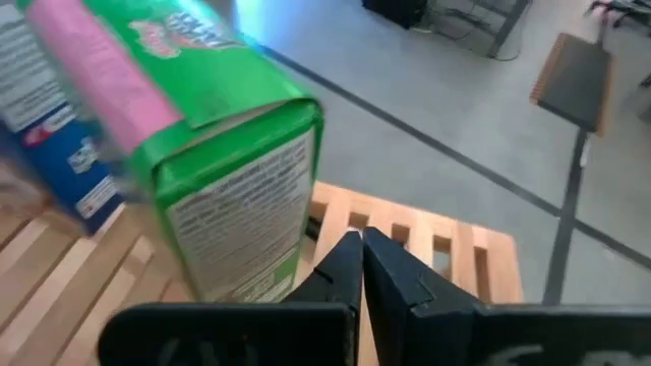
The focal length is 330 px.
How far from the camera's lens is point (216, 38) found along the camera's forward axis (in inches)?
3.00

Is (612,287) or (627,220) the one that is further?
(627,220)

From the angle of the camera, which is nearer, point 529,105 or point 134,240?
point 134,240

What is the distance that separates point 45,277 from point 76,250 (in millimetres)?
16

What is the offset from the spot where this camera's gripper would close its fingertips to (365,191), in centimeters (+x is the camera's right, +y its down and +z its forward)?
(14.5, 2.0, 142.4)

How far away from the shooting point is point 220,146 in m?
0.062

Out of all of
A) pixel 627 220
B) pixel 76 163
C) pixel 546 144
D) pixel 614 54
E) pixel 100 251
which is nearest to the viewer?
pixel 76 163

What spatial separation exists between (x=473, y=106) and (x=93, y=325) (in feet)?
7.564

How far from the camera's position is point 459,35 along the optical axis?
8.651ft

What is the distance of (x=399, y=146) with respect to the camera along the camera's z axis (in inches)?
69.38

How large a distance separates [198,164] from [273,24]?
2.479m

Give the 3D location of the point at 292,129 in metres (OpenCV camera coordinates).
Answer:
(-0.008, -0.011, 0.070)

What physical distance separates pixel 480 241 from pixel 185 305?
210 millimetres

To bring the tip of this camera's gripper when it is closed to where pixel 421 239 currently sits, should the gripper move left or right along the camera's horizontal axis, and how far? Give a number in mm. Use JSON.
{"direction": "right", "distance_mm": 46}

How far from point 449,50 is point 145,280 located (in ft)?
9.064

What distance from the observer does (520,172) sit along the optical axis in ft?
6.057

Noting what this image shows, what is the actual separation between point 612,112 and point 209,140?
3.252 meters

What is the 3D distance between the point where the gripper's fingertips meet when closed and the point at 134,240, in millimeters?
133

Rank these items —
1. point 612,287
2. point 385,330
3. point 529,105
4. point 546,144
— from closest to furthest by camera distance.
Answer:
point 385,330, point 612,287, point 546,144, point 529,105

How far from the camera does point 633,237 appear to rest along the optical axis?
5.634ft

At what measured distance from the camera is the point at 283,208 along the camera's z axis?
0.087 meters

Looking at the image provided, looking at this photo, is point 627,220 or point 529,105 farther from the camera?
point 529,105

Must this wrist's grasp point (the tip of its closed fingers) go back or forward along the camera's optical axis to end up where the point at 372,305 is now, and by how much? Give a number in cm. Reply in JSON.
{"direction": "back", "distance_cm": 2.2}

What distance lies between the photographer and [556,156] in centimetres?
200.6

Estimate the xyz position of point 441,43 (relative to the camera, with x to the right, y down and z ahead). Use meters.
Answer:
(0.857, -1.094, 2.559)

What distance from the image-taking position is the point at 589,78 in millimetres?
2700

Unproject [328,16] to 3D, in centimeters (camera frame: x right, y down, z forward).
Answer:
(-3.1, -125.3, 246.6)
